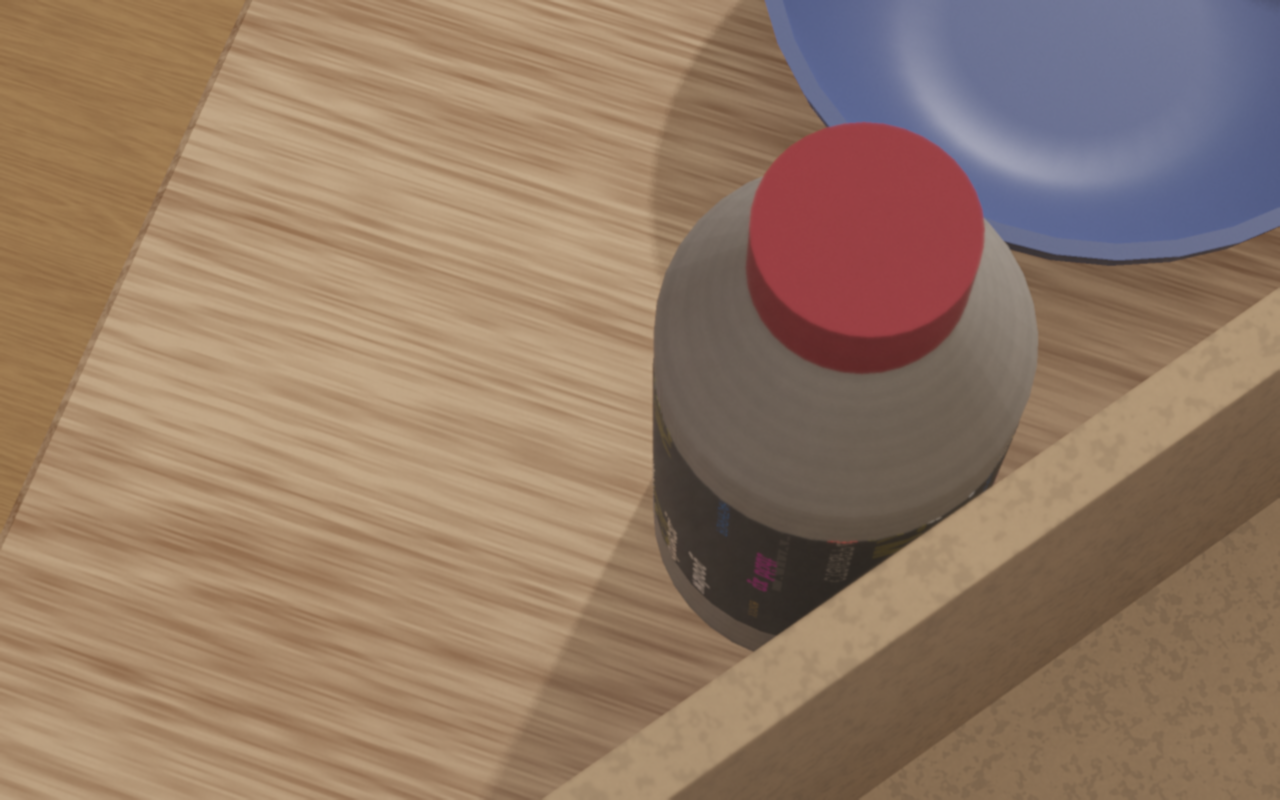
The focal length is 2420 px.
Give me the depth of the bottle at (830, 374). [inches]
12.5 in
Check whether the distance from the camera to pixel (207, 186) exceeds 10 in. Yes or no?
yes
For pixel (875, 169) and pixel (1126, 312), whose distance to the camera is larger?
pixel (1126, 312)
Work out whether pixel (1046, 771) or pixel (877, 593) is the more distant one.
pixel (1046, 771)
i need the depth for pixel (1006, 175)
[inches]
17.1 in
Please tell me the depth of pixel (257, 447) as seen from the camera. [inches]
16.7 in
